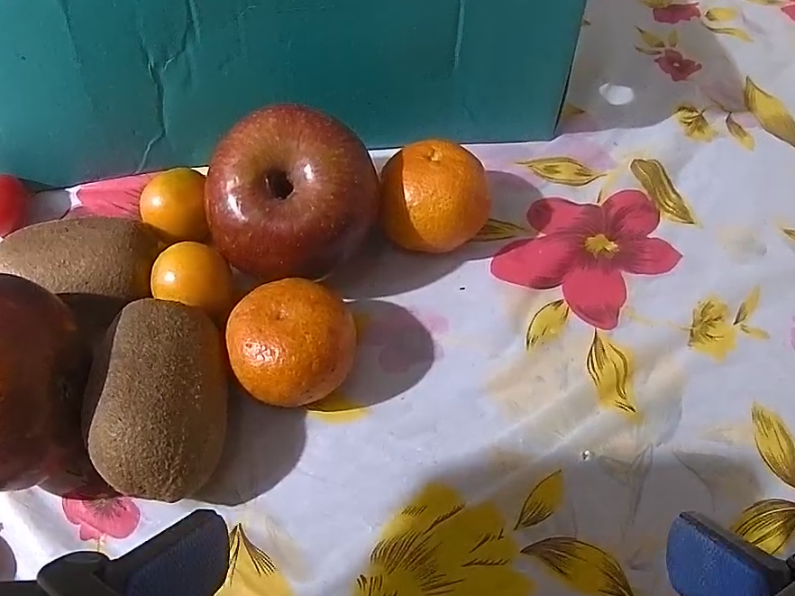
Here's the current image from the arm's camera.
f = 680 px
(1) If this picture were projected onto a translucent screen, which side would the floral cloth at pixel (789, 290) be on for someone watching from behind it: left or right?
Solution: left
(2) With the camera held level facing south, which way from centre lies the floral cloth at pixel (789, 290), west or east?
Solution: west
